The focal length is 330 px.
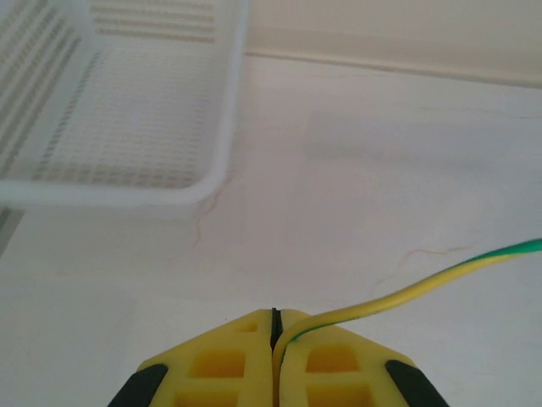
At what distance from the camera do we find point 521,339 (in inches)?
12.13

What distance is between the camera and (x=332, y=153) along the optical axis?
1.332ft

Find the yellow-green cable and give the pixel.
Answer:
(423,282)

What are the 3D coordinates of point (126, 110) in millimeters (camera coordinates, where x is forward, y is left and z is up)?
(412, 180, 115)

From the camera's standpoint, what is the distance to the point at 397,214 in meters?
0.368

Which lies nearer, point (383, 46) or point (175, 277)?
point (175, 277)

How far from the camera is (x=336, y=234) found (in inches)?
13.76

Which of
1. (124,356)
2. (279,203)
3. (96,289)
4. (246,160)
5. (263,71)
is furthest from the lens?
(263,71)

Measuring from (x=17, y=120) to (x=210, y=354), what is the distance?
0.400 m

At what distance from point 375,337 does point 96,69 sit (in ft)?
1.543

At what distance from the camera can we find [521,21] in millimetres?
452

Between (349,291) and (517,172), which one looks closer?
(349,291)

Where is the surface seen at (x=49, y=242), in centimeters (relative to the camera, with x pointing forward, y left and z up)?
(32.1, 21.6, -3.8)

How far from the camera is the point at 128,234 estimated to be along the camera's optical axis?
0.332 meters

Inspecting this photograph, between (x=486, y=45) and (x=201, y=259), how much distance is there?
0.503 m

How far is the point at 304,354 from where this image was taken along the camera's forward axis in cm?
6.9

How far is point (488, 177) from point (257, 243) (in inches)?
11.72

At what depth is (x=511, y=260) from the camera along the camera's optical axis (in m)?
0.349
